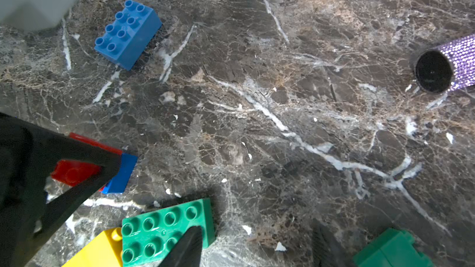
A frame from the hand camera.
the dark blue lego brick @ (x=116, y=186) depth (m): 0.168
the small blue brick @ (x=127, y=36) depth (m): 0.196
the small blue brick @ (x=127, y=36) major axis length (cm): 6.4
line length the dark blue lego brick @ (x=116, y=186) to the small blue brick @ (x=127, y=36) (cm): 13.5
